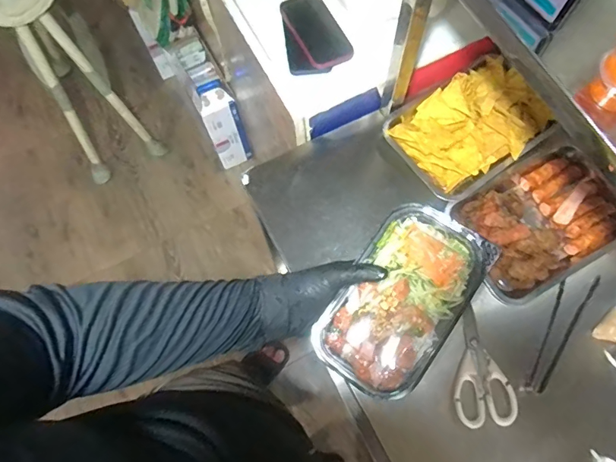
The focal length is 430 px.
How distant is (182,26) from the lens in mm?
1383

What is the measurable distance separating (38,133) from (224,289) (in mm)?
1840

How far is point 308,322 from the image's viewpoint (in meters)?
0.498

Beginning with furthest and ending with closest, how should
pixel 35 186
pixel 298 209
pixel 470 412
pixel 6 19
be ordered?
pixel 35 186, pixel 6 19, pixel 298 209, pixel 470 412

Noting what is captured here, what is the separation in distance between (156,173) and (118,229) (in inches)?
10.09

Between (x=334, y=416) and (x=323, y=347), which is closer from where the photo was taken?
(x=323, y=347)

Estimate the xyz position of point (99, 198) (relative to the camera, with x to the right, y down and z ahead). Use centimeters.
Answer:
(-76.6, -11.9, 167.3)

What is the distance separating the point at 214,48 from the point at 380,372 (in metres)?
1.272

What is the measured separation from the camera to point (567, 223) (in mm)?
703

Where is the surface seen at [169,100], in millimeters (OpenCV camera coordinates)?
(-552, -521, 1788)

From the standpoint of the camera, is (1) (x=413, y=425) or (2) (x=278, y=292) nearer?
(2) (x=278, y=292)

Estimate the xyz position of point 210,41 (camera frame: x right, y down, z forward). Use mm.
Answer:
(-306, -603, 1412)

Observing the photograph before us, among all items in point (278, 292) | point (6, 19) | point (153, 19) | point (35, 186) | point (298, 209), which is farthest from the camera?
point (35, 186)

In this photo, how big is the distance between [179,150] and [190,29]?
1.662 feet

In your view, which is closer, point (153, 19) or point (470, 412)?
point (470, 412)

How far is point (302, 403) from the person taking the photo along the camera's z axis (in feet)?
4.743

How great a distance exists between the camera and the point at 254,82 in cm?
140.5

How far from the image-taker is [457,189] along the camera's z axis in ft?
2.558

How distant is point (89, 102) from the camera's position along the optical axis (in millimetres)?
1885

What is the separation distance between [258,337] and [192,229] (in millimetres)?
1250

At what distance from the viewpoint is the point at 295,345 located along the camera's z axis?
59.24 inches

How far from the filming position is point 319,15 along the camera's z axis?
2.707 feet

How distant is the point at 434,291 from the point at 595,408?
0.502 metres
